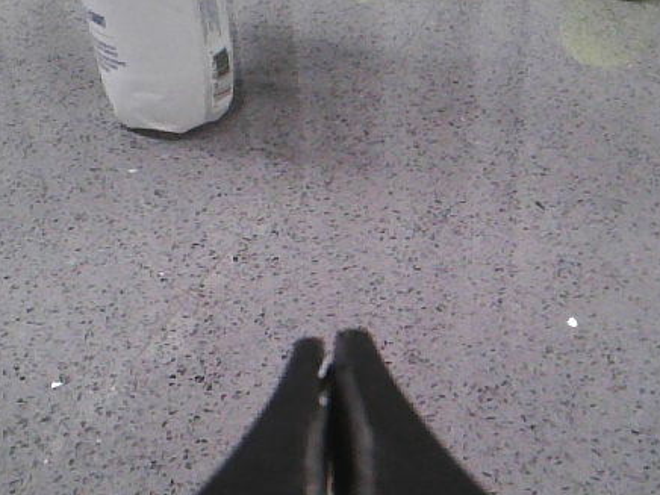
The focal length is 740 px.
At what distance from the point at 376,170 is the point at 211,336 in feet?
0.430

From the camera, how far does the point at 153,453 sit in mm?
276

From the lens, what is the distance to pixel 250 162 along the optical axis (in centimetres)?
39.3

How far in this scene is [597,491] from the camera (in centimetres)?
26.5

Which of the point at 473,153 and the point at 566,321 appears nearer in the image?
the point at 566,321

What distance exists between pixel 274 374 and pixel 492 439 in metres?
0.086

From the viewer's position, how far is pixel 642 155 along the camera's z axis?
1.303 ft

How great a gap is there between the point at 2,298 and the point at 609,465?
253 millimetres

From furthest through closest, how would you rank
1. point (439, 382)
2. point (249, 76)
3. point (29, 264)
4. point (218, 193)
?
point (249, 76)
point (218, 193)
point (29, 264)
point (439, 382)

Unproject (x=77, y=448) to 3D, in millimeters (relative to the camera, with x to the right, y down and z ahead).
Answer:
(-91, 72, 277)

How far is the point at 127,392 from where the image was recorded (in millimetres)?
294

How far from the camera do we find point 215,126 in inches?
16.40

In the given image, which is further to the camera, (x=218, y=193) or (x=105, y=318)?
(x=218, y=193)

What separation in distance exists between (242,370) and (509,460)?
0.346ft

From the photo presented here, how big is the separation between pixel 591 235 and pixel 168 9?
0.230 meters

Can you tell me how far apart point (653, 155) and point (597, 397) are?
166 millimetres

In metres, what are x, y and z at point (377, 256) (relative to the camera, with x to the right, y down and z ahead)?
(0.022, 0.004, 0.344)

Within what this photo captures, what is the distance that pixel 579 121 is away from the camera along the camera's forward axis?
419mm

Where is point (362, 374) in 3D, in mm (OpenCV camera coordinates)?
(4, 17, 99)

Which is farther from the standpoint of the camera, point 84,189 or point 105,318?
point 84,189

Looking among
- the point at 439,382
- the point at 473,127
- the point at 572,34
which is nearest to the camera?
the point at 439,382

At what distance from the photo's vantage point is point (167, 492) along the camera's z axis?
10.45 inches

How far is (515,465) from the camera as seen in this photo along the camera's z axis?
27.1 centimetres
